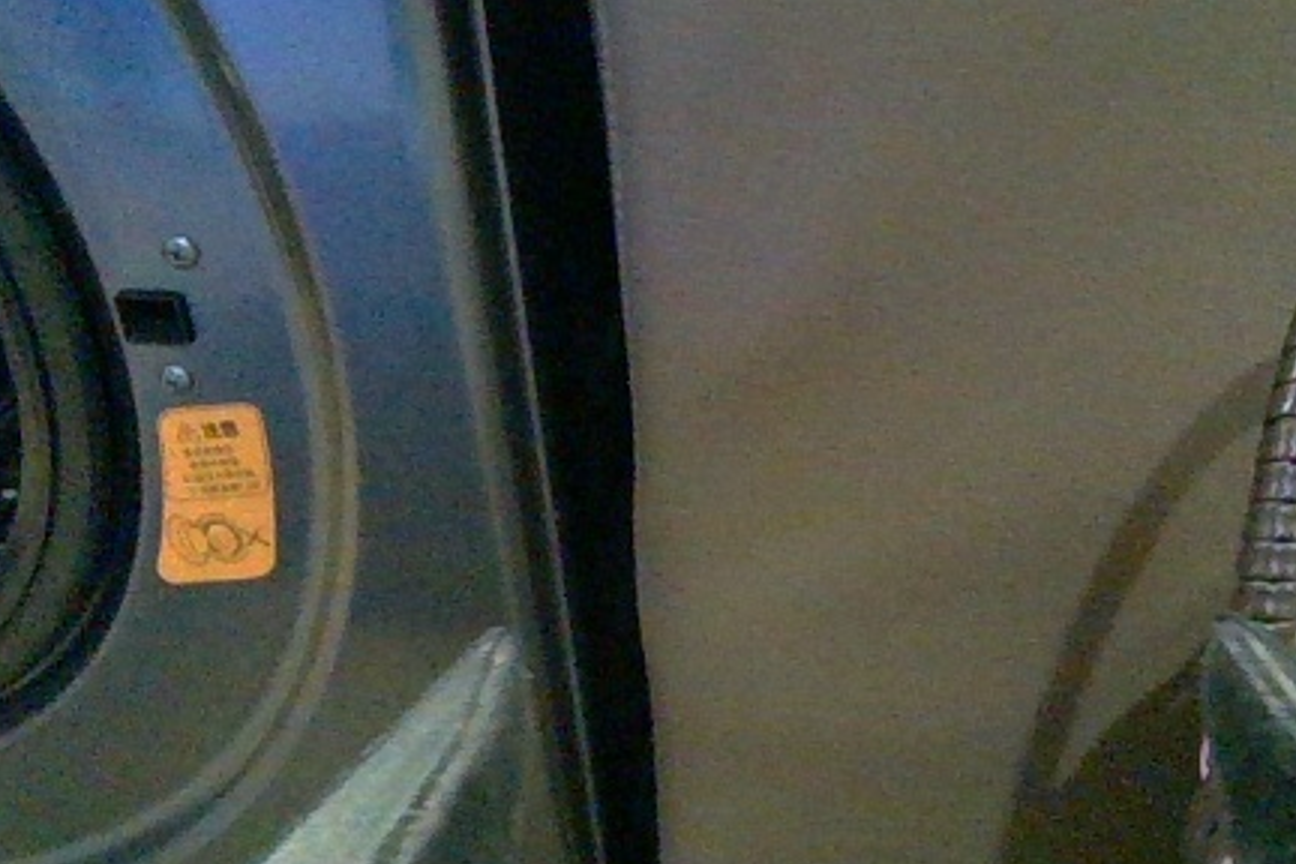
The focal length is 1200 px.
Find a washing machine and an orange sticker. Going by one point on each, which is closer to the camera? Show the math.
Washing machine: at (352, 250), depth ≈ 28.4 cm
Orange sticker: at (217, 493), depth ≈ 32.2 cm
Depths: 28.4 < 32.2
Answer: washing machine
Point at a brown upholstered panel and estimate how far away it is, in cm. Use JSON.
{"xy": [979, 250], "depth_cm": 28.5}
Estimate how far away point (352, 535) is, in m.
0.33
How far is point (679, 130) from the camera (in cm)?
28.1
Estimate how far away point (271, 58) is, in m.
0.26
